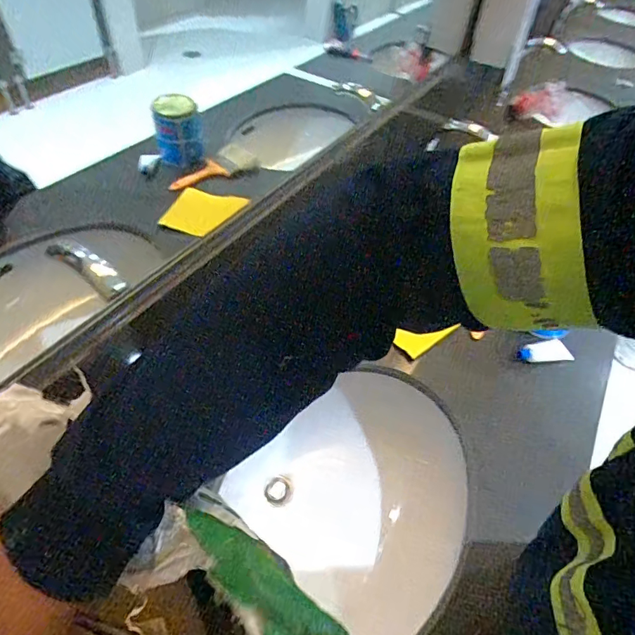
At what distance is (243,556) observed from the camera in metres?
0.171

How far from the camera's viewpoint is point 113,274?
623mm

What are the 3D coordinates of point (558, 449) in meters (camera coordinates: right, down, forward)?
(0.350, 0.192, 0.637)

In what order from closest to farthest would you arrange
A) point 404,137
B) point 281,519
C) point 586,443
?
point 586,443 < point 281,519 < point 404,137

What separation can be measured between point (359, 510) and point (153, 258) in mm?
645

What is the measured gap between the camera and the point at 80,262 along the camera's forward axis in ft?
2.063

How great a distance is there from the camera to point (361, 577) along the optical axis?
71.7cm

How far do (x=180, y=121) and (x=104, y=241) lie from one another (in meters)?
0.311

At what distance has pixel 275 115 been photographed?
132.1 cm

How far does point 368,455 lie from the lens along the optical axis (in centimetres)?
79.7

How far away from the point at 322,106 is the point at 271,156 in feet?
0.975

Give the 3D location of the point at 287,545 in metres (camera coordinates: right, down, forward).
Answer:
(-0.052, 0.396, 0.762)

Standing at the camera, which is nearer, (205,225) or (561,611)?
(561,611)

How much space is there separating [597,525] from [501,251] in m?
0.204

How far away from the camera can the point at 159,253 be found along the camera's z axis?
0.928 meters

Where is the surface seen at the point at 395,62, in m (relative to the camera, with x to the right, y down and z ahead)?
(0.252, -0.822, 1.415)

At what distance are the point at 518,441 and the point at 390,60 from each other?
1297mm

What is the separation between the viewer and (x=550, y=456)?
64.4 centimetres

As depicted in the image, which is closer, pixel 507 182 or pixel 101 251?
pixel 507 182

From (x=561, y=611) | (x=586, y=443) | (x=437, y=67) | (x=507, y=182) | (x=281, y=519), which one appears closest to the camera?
(x=507, y=182)

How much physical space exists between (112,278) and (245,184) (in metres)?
0.530

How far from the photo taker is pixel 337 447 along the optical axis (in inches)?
31.66

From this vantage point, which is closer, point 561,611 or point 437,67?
point 561,611
